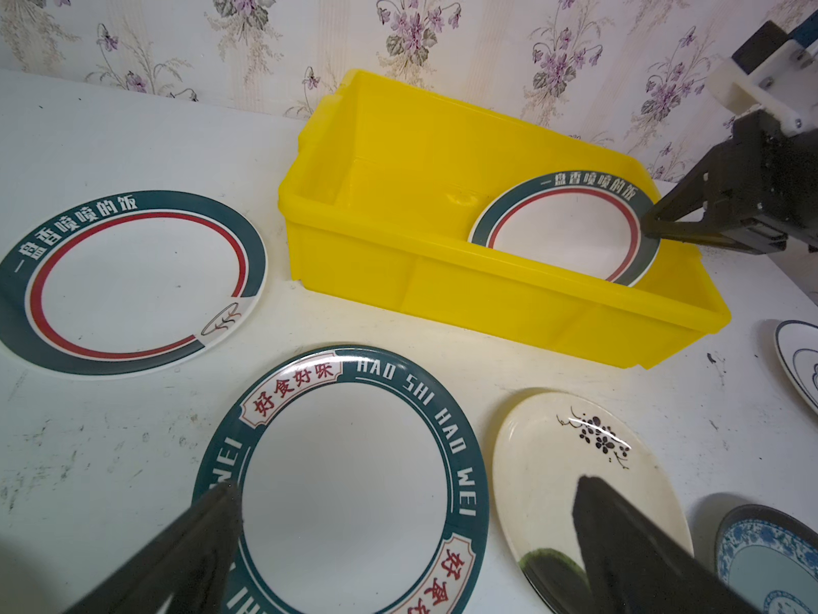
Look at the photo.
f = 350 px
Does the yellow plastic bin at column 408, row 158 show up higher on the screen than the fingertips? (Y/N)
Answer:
Y.
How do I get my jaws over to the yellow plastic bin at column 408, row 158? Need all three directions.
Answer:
To get to the yellow plastic bin at column 408, row 158: 0.3 cm right, 4.3 cm up and 41.0 cm forward.
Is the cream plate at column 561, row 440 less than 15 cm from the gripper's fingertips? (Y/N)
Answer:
N
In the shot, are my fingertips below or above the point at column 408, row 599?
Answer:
In the shot, the fingertips are above the point at column 408, row 599.
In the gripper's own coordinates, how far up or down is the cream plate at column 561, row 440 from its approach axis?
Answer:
The up/down offset of the cream plate at column 561, row 440 from the tool axis, in the end effector's frame, is 13.5 cm down.
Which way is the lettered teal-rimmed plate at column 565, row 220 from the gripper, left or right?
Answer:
Right, that's it.
